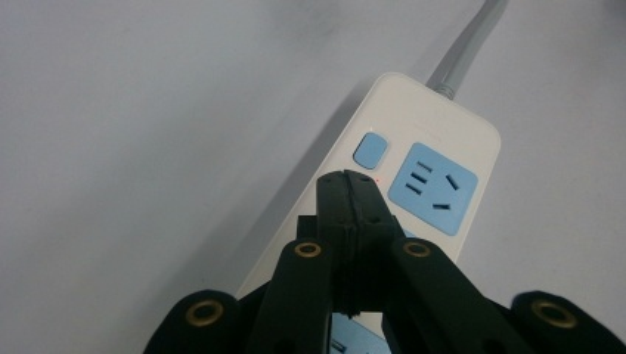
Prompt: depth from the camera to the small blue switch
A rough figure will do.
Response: ~6in

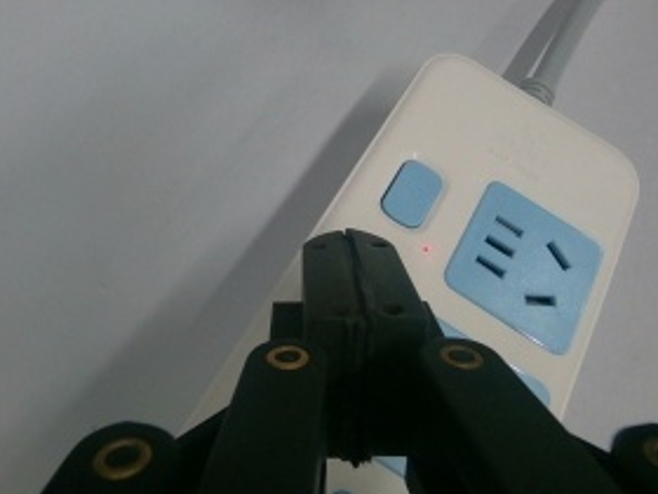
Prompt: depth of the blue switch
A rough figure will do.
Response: ~5in

